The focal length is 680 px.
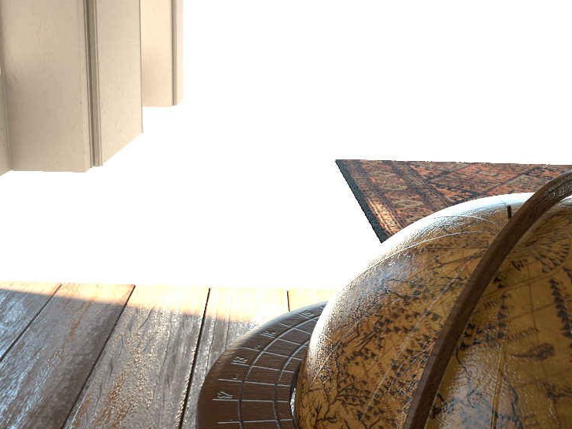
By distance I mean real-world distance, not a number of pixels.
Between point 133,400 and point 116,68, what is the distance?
717 cm

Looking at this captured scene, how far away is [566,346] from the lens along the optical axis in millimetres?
937

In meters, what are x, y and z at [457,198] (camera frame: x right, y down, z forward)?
(1.84, -0.17, 7.41)

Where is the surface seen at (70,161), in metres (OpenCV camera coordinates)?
(-2.61, -0.64, 8.18)

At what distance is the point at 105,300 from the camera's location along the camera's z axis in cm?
430

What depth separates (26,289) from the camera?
174 inches

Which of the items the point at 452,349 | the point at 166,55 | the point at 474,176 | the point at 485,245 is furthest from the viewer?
the point at 166,55

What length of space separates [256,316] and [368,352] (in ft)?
10.3

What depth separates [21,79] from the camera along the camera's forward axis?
7925mm

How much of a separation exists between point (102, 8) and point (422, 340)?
8405 millimetres

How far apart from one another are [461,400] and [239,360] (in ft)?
1.97

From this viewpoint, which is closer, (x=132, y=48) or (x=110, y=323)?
(x=110, y=323)

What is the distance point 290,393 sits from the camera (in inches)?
52.4

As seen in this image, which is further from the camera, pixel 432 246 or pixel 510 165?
pixel 510 165

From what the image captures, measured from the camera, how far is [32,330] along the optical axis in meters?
3.83

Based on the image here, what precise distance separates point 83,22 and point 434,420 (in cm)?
794

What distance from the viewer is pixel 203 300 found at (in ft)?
14.3

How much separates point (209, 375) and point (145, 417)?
1.78 m

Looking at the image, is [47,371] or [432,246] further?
[47,371]

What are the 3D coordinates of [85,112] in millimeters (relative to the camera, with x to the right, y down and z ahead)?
(-2427, -1241, 8207)

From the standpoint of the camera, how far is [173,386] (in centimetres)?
328

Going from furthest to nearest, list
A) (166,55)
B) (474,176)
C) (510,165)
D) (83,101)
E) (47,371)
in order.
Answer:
(166,55) > (510,165) > (474,176) > (83,101) > (47,371)

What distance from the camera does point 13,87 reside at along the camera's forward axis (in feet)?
26.1
